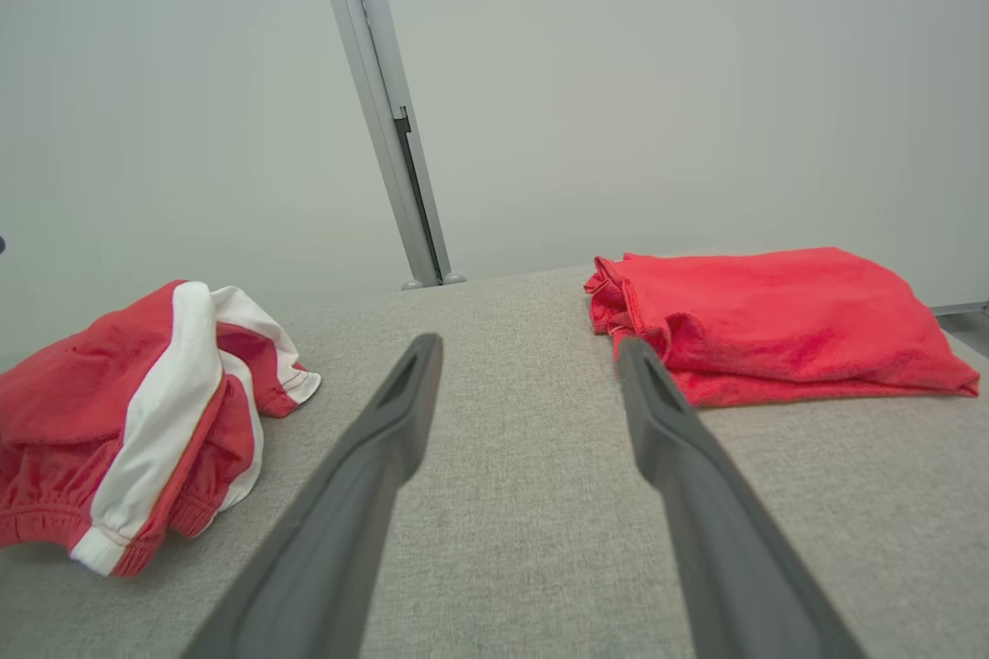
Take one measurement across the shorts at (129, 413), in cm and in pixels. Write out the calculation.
Real span ≈ 11.3 cm
Edges: (85, 330), (194, 536)
Span in pixels = sqrt((194 - 85)^2 + (536 - 330)^2) = 233 px
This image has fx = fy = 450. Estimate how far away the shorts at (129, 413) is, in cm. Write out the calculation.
Depth = focal length * real span / span in pixels = 450 * 11.3 / 233 = 21.8 cm
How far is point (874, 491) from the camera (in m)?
0.196
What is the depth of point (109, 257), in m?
0.697
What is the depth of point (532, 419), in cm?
25.2
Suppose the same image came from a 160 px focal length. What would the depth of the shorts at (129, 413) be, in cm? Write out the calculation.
Depth = focal length * real span / span in pixels = 160 * 11.3 / 233 = 7.8 cm
